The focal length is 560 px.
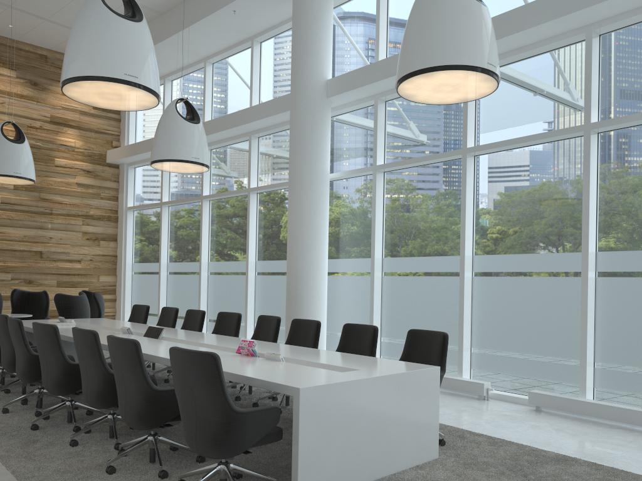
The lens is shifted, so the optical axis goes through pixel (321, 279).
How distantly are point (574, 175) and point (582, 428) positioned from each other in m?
2.81

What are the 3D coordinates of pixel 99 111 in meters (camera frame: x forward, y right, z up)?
(13.71, -5.45, 4.14)

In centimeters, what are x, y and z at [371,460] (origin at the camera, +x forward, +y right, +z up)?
(386, 35, -126)

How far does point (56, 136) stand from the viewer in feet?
42.9

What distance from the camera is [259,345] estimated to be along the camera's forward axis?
5.65 metres

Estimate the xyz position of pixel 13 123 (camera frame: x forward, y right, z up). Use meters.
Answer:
(9.86, -5.45, 2.76)

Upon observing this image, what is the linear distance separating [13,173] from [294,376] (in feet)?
26.4

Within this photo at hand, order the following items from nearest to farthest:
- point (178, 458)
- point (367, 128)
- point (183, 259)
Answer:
point (178, 458)
point (367, 128)
point (183, 259)

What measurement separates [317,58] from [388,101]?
129cm

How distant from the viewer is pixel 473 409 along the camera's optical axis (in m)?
6.28

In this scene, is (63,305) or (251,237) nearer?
(63,305)

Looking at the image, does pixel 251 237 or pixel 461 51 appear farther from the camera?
pixel 251 237

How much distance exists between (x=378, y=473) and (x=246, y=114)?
7.90 m

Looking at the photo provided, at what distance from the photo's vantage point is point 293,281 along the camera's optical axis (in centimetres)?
863

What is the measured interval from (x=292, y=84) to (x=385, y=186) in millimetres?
2218

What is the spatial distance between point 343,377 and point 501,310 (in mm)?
3869

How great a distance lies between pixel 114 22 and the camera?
488 cm

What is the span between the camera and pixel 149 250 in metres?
13.5

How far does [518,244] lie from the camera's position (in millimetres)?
6862

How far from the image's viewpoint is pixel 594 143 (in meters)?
6.11

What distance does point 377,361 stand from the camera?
464cm

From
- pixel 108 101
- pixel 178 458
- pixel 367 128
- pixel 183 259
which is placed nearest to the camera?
pixel 178 458

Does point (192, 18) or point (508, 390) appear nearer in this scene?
point (508, 390)
